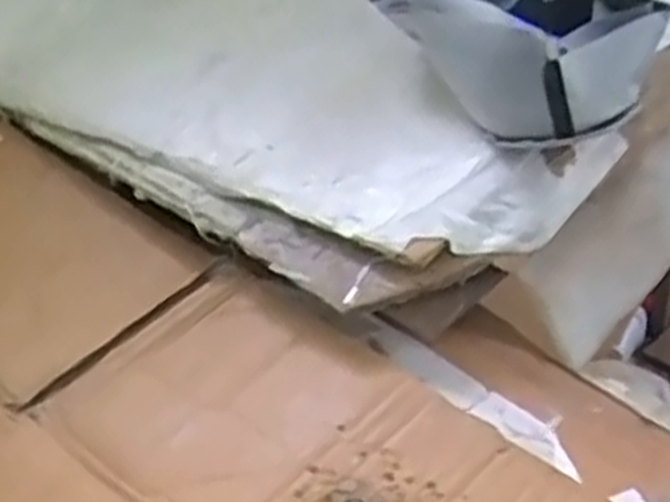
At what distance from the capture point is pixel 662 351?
153.3cm

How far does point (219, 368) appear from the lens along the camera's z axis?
84.6 centimetres

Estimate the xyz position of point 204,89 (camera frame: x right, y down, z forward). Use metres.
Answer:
(-0.135, -0.167, 1.055)

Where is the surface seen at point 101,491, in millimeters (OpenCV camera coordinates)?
(-184, 190, 785)

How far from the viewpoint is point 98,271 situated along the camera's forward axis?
3.147 ft

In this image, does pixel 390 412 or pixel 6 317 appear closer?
pixel 390 412

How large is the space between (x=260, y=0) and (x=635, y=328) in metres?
0.774

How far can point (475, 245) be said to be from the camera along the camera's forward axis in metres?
0.835

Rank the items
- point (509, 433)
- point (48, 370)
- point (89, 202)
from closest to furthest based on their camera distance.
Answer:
point (509, 433) → point (48, 370) → point (89, 202)

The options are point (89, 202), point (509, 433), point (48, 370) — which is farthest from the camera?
point (89, 202)

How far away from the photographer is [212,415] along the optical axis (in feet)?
2.674

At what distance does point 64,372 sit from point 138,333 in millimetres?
71

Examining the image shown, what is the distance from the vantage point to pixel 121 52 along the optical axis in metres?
1.177

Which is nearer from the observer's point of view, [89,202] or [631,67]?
[631,67]

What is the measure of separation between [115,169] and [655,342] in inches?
35.99

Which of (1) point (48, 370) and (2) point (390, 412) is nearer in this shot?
(2) point (390, 412)

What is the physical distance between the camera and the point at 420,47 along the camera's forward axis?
0.975 meters

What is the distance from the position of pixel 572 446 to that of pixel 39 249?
55.0 centimetres

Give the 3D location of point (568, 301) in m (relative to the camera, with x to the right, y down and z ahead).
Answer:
(0.211, 0.046, 0.894)

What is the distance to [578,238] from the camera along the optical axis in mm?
894

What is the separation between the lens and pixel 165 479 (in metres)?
0.782

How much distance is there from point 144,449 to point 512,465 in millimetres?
296

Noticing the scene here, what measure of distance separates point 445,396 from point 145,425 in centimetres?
24.9
